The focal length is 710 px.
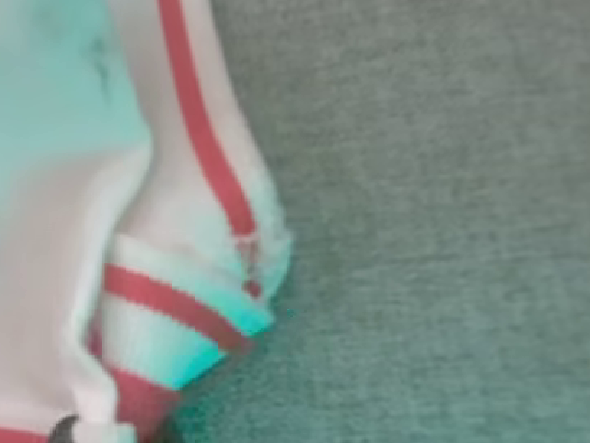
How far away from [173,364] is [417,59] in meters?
0.062

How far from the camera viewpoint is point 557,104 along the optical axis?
0.120 m

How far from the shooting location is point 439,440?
3.97 inches

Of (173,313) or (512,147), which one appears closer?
(173,313)

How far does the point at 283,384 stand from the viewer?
10.3 centimetres

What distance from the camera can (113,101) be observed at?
0.345 ft

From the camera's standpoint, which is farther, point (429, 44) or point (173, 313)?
point (429, 44)

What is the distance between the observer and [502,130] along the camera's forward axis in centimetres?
11.8

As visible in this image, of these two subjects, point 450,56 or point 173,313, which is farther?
point 450,56

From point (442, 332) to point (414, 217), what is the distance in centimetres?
1.7

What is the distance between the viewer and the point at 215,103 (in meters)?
0.112

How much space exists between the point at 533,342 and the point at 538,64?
0.139 feet

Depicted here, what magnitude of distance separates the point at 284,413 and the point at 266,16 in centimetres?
6.5

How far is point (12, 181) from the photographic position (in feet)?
0.323

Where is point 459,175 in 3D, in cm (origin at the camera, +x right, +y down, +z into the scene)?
(2.3, -0.6, 11.6)

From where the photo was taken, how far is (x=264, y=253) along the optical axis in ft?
0.333

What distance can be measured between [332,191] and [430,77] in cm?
2.3

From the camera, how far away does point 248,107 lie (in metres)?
0.119

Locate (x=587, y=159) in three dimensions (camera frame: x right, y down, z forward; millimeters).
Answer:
(40, -8, 117)

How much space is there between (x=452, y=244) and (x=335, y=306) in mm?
18

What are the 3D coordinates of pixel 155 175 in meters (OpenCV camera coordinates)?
(-0.020, -0.007, 0.104)
